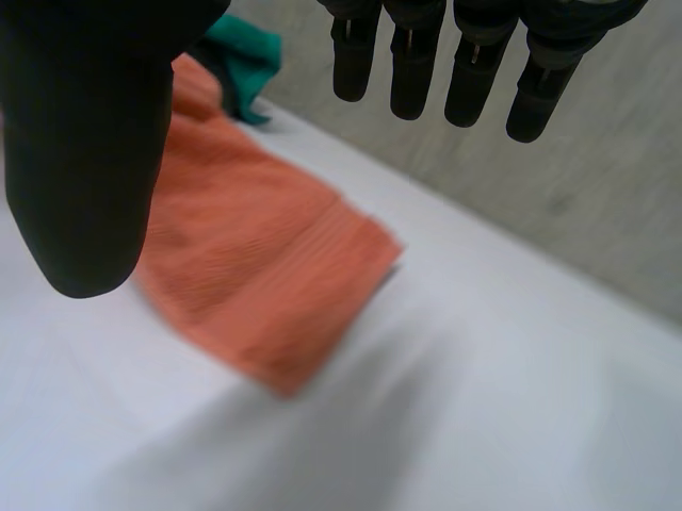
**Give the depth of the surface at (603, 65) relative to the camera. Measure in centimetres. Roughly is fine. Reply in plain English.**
From where the picture was taken, the surface at (603, 65) is about 50 centimetres away.

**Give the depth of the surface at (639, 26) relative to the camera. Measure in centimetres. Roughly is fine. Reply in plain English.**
From where the picture was taken, the surface at (639, 26) is about 47 centimetres away.

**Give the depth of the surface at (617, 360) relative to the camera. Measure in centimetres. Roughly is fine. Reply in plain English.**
From where the picture was taken, the surface at (617, 360) is about 39 centimetres away.

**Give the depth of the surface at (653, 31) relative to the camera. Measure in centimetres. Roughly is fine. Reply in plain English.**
From where the picture was taken, the surface at (653, 31) is about 47 centimetres away.

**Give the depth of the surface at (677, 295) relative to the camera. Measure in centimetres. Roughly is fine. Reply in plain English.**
From where the picture was taken, the surface at (677, 295) is about 51 centimetres away.

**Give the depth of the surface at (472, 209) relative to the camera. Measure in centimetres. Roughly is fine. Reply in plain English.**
From where the picture was taken, the surface at (472, 209) is about 63 centimetres away.

